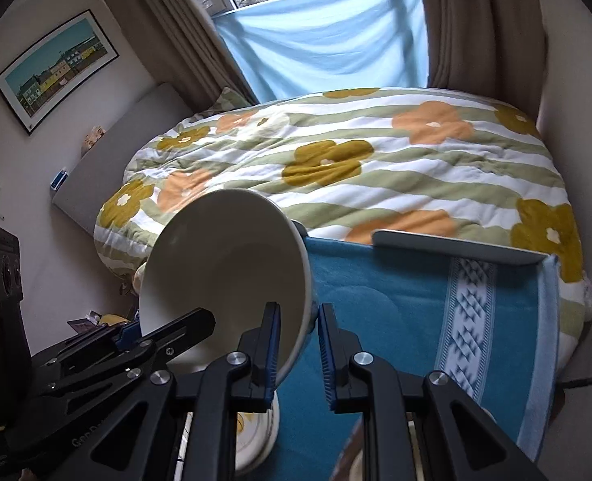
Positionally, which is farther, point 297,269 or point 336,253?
point 336,253

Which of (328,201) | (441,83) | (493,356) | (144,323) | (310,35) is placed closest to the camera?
(144,323)

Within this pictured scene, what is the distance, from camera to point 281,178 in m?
0.780

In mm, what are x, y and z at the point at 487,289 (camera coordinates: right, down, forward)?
(246, 61, 243)

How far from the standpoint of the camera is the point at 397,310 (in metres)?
0.280

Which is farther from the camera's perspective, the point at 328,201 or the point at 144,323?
the point at 328,201

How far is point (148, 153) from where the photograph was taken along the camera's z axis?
1083 mm

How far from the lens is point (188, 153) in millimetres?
1045

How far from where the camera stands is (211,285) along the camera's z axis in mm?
162

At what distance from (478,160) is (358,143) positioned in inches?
15.51

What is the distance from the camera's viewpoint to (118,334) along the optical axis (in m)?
0.126

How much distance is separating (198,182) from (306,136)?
48.3 centimetres

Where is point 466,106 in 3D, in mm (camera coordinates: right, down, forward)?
(631, -502, 657)

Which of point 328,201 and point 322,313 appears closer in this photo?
point 322,313

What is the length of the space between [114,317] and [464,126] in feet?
5.421

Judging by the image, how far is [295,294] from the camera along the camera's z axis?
0.450ft

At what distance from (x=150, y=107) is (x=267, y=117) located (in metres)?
0.842

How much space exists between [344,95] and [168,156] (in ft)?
2.900

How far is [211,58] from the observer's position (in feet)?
3.786

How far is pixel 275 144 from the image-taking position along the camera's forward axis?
0.924 metres

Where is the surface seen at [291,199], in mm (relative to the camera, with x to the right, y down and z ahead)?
(-12, -116, 700)

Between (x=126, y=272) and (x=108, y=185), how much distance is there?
50.3 cm

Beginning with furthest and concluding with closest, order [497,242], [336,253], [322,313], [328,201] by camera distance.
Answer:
[328,201] → [497,242] → [336,253] → [322,313]
